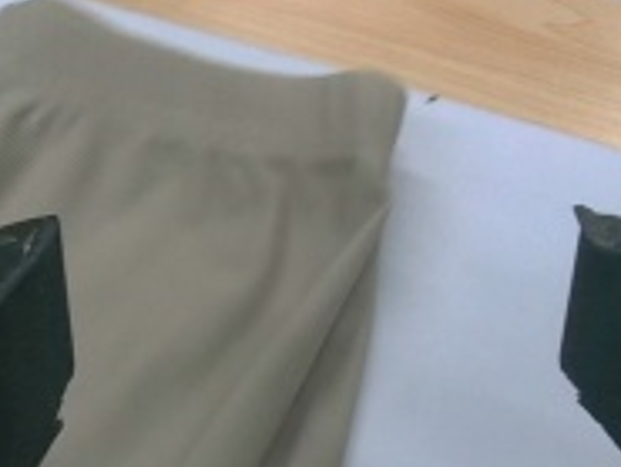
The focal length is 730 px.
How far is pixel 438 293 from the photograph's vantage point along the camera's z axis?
195 mm

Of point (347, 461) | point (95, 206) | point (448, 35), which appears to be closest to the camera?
point (347, 461)

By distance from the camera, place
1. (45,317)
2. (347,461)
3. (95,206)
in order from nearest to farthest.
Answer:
(45,317) → (347,461) → (95,206)

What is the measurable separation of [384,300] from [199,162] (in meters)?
0.075

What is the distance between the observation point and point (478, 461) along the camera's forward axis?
166 mm

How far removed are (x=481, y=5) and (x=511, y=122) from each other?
0.092 metres

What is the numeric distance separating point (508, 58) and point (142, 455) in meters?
0.200

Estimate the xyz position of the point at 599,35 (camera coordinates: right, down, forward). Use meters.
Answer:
(0.109, -0.075, 0.288)

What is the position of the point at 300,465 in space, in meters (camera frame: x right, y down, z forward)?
(-0.003, 0.053, 0.165)

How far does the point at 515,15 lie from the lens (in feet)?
0.979

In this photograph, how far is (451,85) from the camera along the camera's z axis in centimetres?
27.5

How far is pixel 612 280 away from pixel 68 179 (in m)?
0.177

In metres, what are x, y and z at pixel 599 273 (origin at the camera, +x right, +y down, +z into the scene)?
(0.036, 0.005, 0.093)

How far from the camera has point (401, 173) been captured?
222mm

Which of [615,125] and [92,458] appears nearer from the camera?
[92,458]

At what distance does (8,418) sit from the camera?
0.079m

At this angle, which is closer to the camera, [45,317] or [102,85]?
[45,317]

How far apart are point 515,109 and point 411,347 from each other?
0.119 meters

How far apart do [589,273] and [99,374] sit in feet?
0.423

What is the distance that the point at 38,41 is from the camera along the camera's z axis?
269 mm

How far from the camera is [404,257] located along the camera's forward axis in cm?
20.3

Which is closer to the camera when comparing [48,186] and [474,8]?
[48,186]

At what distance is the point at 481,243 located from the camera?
0.671ft
